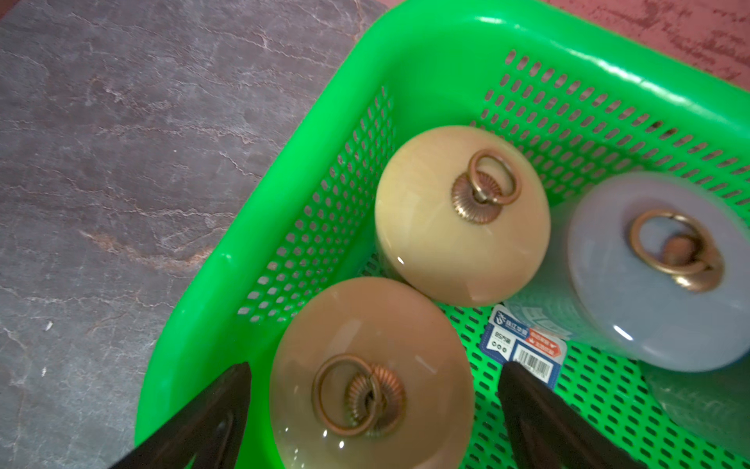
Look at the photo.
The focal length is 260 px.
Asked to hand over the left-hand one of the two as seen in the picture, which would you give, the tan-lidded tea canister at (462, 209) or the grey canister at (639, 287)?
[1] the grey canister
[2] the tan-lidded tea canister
2
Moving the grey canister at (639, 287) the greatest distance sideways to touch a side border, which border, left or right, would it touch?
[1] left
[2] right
1
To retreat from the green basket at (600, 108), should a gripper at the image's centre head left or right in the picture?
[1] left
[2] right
1
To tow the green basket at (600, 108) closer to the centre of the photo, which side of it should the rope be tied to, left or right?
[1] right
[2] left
2
